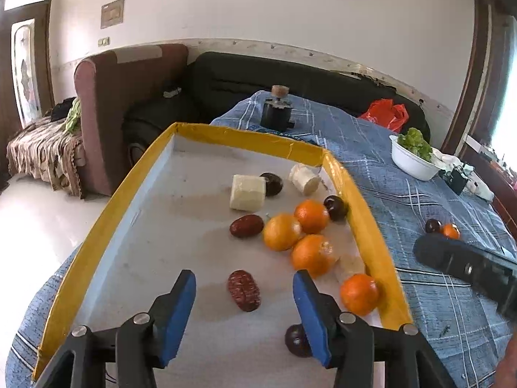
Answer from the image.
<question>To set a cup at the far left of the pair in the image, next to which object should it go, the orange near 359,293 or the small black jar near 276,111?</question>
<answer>the small black jar</answer>
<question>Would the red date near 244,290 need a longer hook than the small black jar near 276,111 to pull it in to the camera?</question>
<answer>no</answer>
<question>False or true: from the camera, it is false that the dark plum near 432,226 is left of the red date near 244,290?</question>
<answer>true</answer>
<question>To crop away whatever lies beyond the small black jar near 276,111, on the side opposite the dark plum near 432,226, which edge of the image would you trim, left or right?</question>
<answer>left</answer>
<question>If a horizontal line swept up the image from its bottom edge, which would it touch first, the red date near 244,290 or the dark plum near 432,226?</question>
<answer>the red date</answer>
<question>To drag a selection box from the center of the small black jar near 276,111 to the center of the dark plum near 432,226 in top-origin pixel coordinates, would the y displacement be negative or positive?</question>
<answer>positive</answer>
